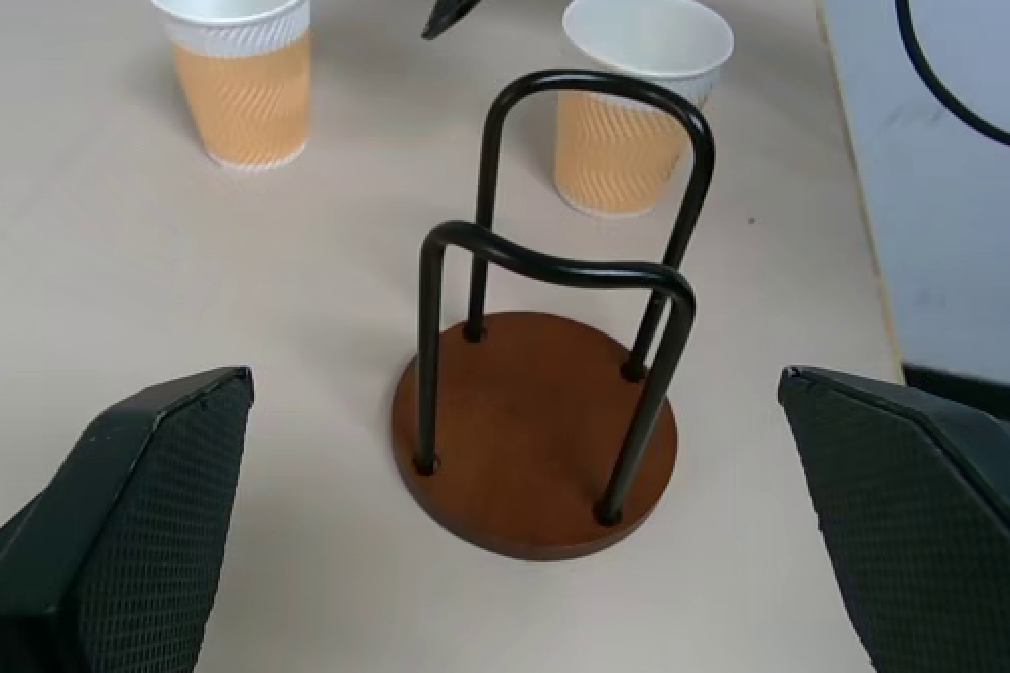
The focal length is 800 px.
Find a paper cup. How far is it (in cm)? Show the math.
Location: (234, 3)
Edge pixels: (174, 58), (309, 58)
Size in the image = 309 − 174 = 135 px
Physical size ≈ 6.0 cm
Distance = focal length × physical size / size in the image = 800 × 6.0 / 135 = 35.6 cm
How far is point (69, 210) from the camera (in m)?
0.37
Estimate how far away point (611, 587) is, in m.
0.26
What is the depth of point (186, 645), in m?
0.08
